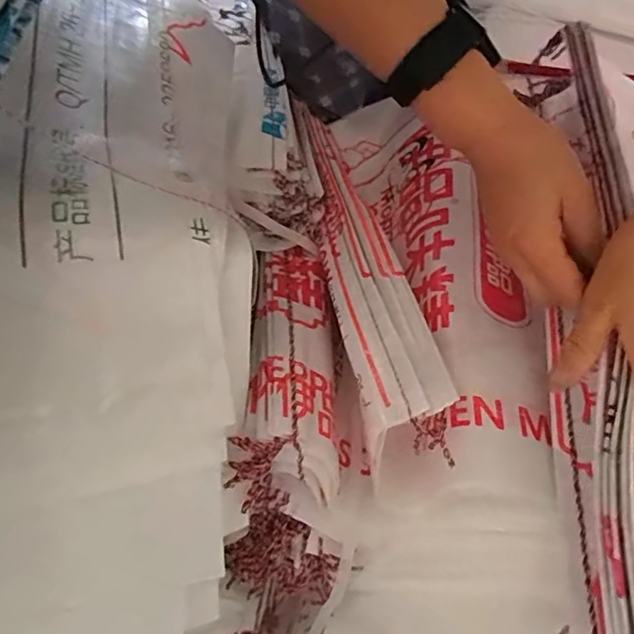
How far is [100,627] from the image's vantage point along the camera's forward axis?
1.000ft

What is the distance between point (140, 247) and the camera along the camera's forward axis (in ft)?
1.042

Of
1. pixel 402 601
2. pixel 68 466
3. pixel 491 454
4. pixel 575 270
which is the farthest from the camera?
pixel 402 601

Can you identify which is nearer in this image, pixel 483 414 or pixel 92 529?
pixel 92 529

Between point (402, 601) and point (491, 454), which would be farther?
point (402, 601)

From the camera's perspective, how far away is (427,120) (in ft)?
1.115

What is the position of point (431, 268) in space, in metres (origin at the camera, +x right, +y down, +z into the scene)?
(0.103, -0.044, 0.474)

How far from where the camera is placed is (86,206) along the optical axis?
317 millimetres

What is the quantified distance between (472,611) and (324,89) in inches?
22.16

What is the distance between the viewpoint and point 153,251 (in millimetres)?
319

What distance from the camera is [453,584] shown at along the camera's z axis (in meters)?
0.404

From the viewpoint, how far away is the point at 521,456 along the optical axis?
36.5cm

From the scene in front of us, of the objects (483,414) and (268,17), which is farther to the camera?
(268,17)

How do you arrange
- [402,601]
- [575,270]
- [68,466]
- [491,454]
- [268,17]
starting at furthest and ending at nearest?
[268,17], [402,601], [491,454], [575,270], [68,466]

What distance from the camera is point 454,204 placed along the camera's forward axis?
503 millimetres

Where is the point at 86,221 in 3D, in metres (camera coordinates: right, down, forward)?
(-0.127, -0.055, 0.313)

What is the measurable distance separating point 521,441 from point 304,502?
0.165m

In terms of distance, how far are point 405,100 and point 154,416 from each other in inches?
9.78

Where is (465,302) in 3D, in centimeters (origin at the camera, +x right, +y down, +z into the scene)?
(12.2, -1.3, 43.4)

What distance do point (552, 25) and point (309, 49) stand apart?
29.9 centimetres

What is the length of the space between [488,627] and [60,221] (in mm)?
379

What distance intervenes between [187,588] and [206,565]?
1.5 centimetres

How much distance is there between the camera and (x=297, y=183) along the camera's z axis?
49.6 cm
